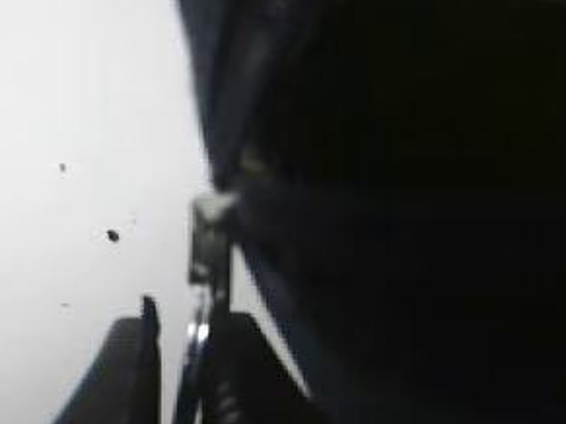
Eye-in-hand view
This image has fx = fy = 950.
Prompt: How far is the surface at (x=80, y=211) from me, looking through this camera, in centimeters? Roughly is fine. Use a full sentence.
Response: In this image, the depth of the surface at (x=80, y=211) is roughly 22 cm.

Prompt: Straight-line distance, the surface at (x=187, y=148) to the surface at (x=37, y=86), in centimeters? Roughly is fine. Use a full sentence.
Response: distance from the surface at (x=187, y=148) to the surface at (x=37, y=86) is roughly 5 cm

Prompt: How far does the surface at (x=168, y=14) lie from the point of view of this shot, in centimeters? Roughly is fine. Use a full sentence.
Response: The distance from the camera to the surface at (x=168, y=14) is 24 cm.

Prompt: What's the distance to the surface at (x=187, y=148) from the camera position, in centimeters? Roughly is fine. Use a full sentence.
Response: The depth of the surface at (x=187, y=148) is 23 cm.

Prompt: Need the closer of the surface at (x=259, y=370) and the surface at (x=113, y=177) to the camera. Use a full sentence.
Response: Between the surface at (x=259, y=370) and the surface at (x=113, y=177), the one more in the foreground is the surface at (x=259, y=370).

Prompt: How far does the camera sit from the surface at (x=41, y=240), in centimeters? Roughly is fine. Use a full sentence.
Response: The camera sees the surface at (x=41, y=240) at a depth of 22 cm.

